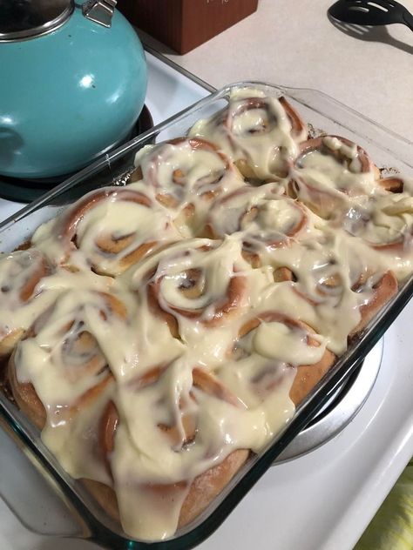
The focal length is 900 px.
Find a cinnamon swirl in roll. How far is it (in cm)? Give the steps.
Position in the image: (107, 231)
Edges: (34, 244), (170, 218)
Size in pixels = √((170 − 34)² + (244 − 218)²) = 138 px
Real size ≈ 8.9 cm
Depth = focal length × real size / size in pixels = 900 × 8.9 / 138 = 58.0 cm
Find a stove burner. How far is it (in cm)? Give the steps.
Position in the image: (337, 408)
Edges: (276, 463), (382, 343)
Size in pixels = √((382 − 276)² + (463 − 343)²) = 160 px
Real size ≈ 10.4 cm
Depth = focal length × real size / size in pixels = 900 × 10.4 / 160 = 58.5 cm
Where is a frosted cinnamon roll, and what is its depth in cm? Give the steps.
Position in the image: (169, 447)
Edges: (143, 536), (188, 364)
Size in pixels = √((188 − 143)² + (536 − 364)²) = 178 px
Real size ≈ 9.7 cm
Depth = focal length × real size / size in pixels = 900 × 9.7 / 178 = 49.0 cm
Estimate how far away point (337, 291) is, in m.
0.554
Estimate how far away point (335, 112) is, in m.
0.684
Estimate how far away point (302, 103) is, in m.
0.689
